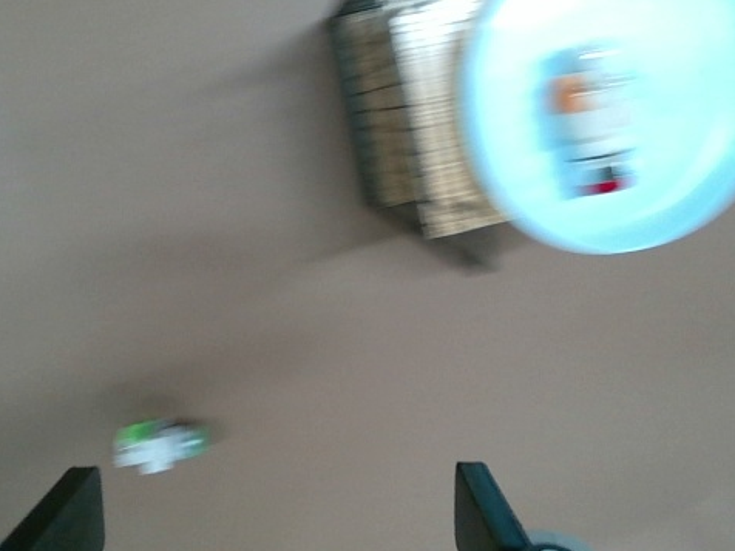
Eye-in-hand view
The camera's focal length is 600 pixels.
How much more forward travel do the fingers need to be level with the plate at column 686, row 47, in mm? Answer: Around 194 mm forward.
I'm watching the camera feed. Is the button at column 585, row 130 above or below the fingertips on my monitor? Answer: In the photo, the button at column 585, row 130 is above the fingertips.
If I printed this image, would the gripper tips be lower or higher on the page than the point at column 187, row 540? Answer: The gripper tips are higher in the image.
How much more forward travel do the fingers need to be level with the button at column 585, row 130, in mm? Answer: Around 165 mm forward.
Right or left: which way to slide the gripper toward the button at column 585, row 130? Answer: From what I can see, right.
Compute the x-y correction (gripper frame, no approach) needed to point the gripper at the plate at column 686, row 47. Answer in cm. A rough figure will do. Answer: Move 22 cm right and 16 cm up.
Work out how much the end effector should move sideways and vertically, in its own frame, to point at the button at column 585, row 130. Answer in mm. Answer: Move 152 mm right and 113 mm up.
